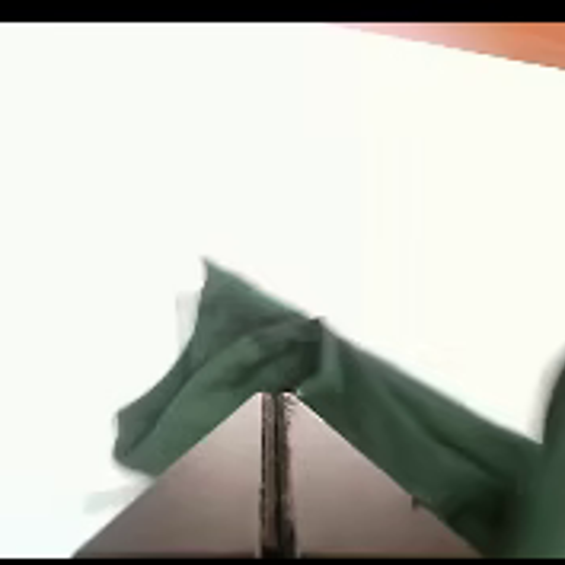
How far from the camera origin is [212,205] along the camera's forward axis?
1.833 feet

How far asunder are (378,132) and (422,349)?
188 millimetres

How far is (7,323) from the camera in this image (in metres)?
0.474

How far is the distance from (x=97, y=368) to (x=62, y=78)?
0.679 ft

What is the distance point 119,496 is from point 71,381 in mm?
78

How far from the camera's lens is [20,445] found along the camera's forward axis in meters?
0.458

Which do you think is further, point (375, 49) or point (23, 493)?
point (375, 49)

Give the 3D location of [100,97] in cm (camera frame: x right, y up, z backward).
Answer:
(-12.9, 13.1, -54.7)

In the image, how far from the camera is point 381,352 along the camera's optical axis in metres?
0.590

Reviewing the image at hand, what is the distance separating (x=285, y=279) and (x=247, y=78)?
16.4 centimetres

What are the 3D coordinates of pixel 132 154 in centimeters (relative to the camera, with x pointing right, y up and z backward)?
(-10.6, 9.0, -54.4)

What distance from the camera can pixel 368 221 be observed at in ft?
2.037

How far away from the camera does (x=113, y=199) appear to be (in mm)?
528

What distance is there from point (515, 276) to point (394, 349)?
0.498 ft

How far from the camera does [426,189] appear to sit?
0.657 m

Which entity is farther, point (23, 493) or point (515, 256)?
point (515, 256)

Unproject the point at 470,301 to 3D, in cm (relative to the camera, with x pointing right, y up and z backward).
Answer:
(15.8, -1.6, -64.2)

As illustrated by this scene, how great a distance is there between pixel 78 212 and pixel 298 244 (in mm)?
165

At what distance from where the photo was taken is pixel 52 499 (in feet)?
1.501

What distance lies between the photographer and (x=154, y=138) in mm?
556
